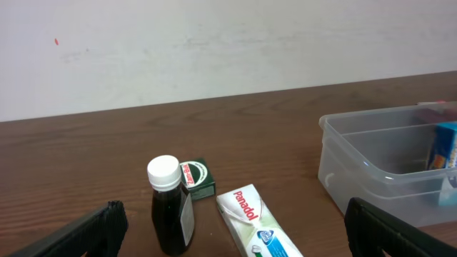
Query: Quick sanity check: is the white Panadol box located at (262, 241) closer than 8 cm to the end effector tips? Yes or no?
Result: no
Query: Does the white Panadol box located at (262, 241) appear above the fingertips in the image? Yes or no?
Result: No.
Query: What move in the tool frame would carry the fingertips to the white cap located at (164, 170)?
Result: In the gripper frame, the offset from the fingertips to the white cap located at (164, 170) is 5.8 cm left, 5.1 cm down and 9.8 cm forward.
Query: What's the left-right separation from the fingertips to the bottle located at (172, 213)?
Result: 5.4 cm left to line up with the bottle located at (172, 213).
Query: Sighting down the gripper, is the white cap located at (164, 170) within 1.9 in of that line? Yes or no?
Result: no
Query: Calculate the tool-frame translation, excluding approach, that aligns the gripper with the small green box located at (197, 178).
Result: To line the gripper up with the small green box located at (197, 178) in its own frame, it should move 4.5 cm left and 12.9 cm down.
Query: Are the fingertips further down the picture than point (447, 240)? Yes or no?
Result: No.
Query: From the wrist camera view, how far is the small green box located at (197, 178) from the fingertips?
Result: Around 23.1 cm to the small green box located at (197, 178).
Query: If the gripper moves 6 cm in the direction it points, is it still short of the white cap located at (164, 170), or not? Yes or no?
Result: yes
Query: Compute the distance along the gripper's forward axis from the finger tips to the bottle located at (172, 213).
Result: Estimated 9.1 cm.
